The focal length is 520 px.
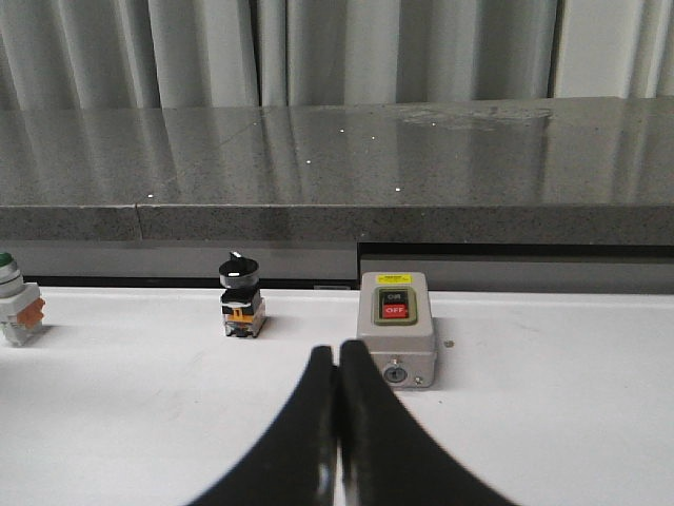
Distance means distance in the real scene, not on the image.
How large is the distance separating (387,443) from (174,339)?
426 millimetres

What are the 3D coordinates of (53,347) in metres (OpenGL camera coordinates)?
(-0.249, -0.095, -0.465)

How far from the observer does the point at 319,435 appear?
0.250 feet

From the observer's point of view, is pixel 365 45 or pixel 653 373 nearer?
pixel 653 373

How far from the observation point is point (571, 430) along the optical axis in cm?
35.1

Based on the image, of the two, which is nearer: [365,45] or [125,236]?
[125,236]

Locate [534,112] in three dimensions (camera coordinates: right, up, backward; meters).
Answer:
(0.341, 0.218, -0.886)

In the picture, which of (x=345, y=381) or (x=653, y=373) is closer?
(x=345, y=381)

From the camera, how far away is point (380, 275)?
0.456 m

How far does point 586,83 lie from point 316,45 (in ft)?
1.696

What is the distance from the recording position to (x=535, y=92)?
1.011 metres

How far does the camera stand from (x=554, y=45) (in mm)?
980

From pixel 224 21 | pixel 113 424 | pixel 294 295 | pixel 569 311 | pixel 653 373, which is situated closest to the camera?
pixel 113 424

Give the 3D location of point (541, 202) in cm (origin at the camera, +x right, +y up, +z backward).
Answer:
(19.2, 3.5, -48.0)

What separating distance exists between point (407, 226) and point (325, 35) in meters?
0.671

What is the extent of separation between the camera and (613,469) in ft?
1.054

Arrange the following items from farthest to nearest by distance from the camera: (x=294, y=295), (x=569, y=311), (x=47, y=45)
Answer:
(x=47, y=45) → (x=294, y=295) → (x=569, y=311)

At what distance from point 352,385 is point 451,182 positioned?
483 millimetres

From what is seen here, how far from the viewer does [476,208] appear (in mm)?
479

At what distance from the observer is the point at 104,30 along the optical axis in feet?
3.517

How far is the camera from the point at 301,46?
3.334 ft

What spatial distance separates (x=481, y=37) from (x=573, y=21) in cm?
15.8

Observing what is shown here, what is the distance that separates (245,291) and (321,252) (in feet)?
0.357
